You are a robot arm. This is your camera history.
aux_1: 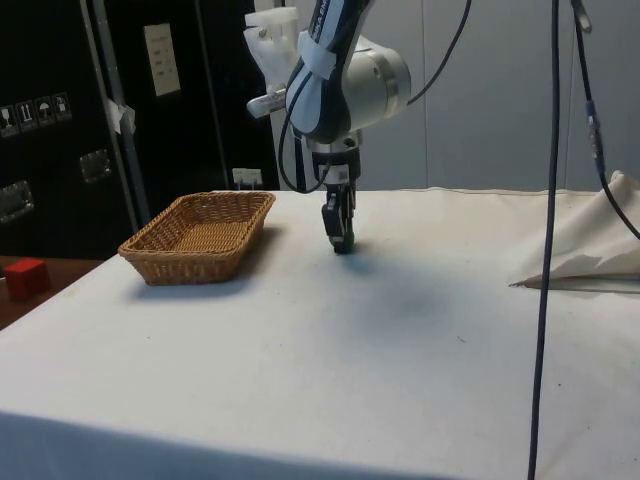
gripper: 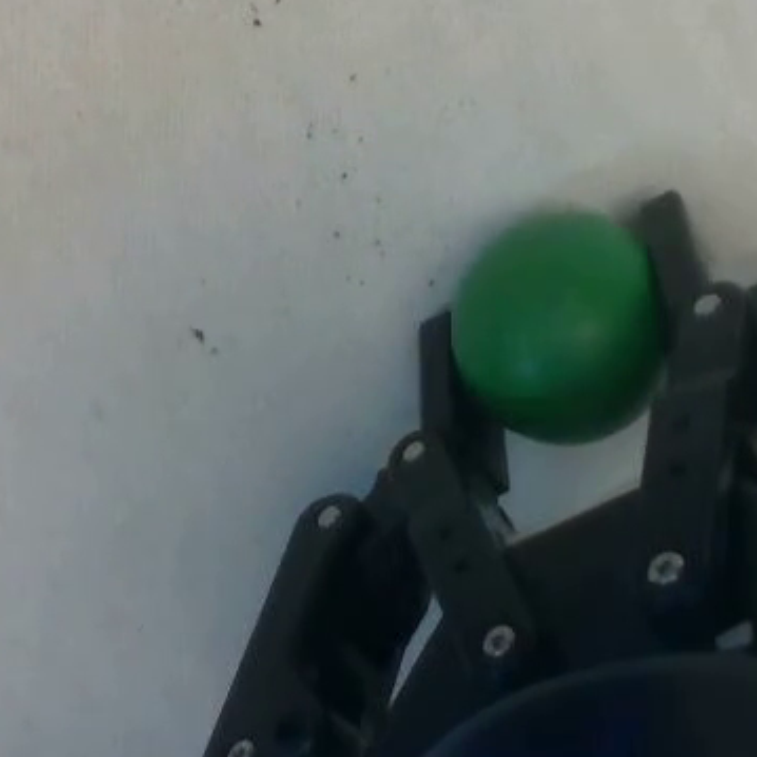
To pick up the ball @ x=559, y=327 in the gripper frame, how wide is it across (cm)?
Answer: approximately 3.9 centimetres
